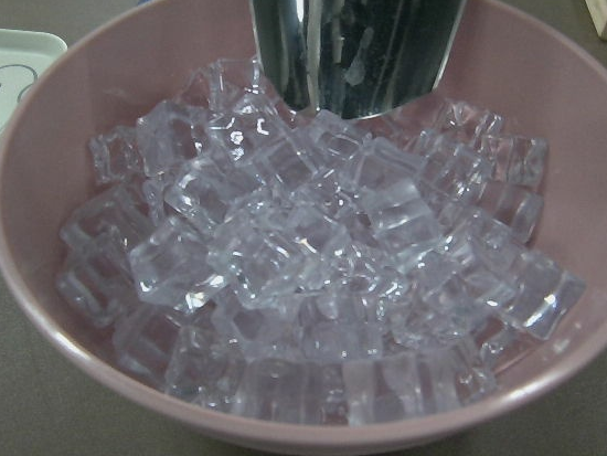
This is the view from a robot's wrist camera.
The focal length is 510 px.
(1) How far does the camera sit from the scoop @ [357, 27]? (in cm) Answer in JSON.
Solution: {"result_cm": 17.8}
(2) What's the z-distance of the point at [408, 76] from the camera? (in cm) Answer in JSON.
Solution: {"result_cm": 19.9}
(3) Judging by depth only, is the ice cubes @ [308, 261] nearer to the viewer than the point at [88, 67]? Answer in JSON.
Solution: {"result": true}
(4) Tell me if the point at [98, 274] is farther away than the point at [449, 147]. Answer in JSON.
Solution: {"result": false}
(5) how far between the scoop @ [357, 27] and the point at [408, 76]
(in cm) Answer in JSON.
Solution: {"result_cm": 3.3}
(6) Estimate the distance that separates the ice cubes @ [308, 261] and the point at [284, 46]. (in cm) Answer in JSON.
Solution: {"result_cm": 8.4}
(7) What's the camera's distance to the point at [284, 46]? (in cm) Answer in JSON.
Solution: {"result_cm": 19.3}
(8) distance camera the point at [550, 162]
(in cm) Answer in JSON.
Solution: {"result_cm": 20.1}
